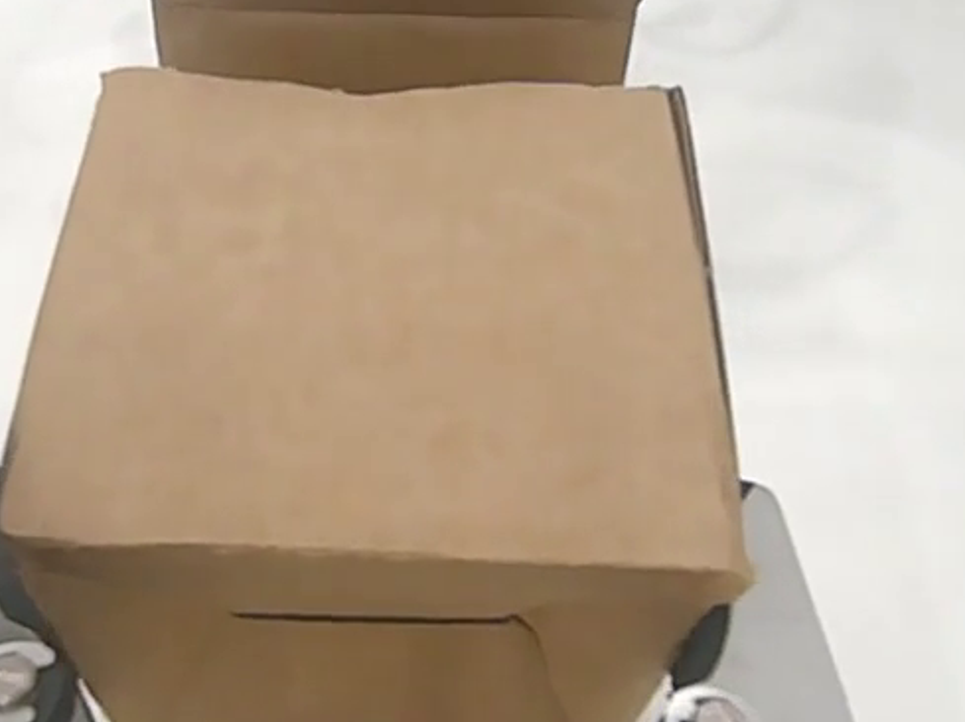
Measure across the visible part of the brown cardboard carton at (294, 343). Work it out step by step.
True span ~ 8.1 cm
Opposite edges: (34, 335), (718, 358)
Span in pixels = sqrt((718 - 34)**2 + (358 - 335)**2) = 684 px
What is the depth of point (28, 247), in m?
0.237
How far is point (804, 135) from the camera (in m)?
0.265
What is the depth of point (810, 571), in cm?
18.6
